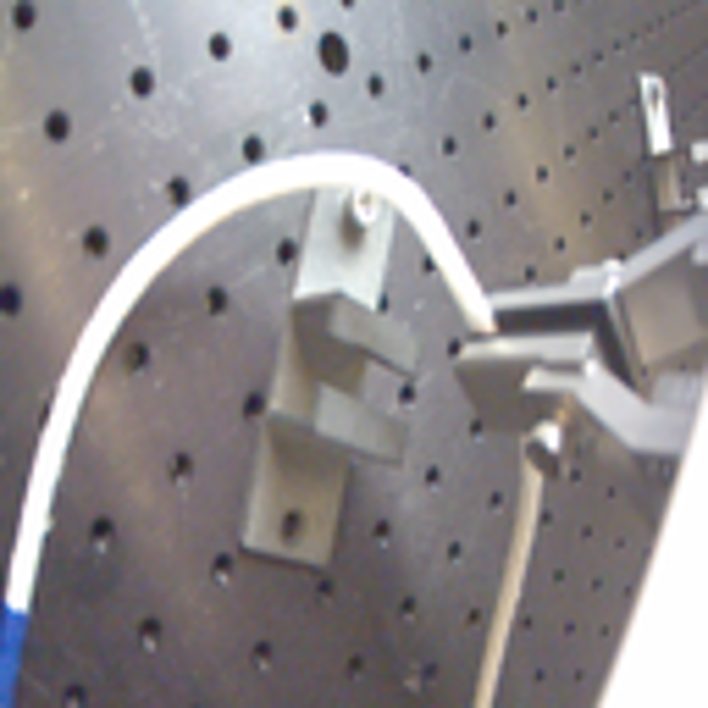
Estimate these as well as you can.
Query: Estimate the distance from the camera to pixel column 544, row 118. (Unit: cm) Digits only.
Result: 23.6
Query: Estimate the true distance between pixel column 102, row 649 and pixel column 511, row 638. (Unit: cm) Digits only.
Result: 16.1
Query: Give me the range from the camera to pixel column 511, row 638. (Unit: cm) Digits only.
Result: 22.4
Query: Let me know the depth of pixel column 229, row 74. (Unit: cm) Digits only.
Result: 15.3
Query: Need the farther of pixel column 672, row 52 and pixel column 102, row 649 from the camera.
Result: pixel column 672, row 52
Query: Say the depth of pixel column 373, row 279. (Unit: cm) Digits only.
Result: 17.8
Query: Next, the distance between pixel column 373, row 279 and pixel column 229, row 74. (Unit: cm) Digits only.
Result: 6.3
Query: Compute the norm of the vector from pixel column 544, row 118 to pixel column 672, row 52. (Unit: cm) Digits only.
Result: 16.7
